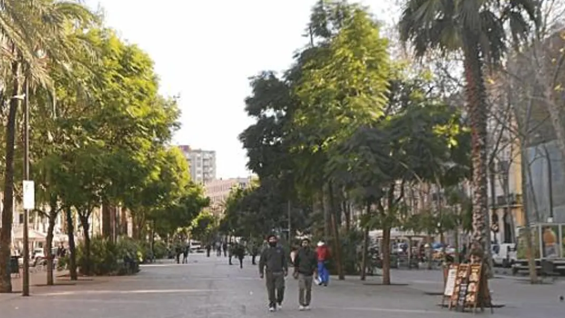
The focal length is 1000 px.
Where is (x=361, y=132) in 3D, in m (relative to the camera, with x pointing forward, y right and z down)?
(36.65, 2.85, -0.98)

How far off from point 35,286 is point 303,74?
15270mm

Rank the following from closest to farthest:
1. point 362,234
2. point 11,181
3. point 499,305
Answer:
point 499,305, point 11,181, point 362,234

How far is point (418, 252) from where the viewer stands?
74231 mm

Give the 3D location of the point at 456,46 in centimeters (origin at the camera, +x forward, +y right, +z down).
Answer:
(2753, 470, -306)

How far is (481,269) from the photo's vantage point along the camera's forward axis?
25311 mm

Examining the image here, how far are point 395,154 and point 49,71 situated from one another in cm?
1332

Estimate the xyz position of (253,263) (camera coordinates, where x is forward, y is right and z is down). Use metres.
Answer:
(79.47, -2.33, 8.19)

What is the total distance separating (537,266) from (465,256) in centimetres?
507

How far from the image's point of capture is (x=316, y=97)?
4149 centimetres

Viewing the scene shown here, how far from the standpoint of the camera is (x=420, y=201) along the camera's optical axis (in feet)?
266

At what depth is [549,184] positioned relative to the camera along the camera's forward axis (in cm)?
7098

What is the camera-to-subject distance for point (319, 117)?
40.8 metres

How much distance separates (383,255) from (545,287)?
20.4 ft

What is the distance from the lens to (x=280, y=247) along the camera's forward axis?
25756mm

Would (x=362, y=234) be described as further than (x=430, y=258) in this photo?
No

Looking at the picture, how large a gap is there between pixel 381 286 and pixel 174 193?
839 inches

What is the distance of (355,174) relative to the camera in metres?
36.4

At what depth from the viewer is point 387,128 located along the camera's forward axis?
37420mm

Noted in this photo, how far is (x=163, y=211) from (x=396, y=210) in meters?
40.4

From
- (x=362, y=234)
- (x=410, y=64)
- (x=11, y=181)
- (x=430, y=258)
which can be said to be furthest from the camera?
(x=430, y=258)

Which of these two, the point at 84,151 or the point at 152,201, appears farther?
the point at 152,201

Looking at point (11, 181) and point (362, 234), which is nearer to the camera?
point (11, 181)
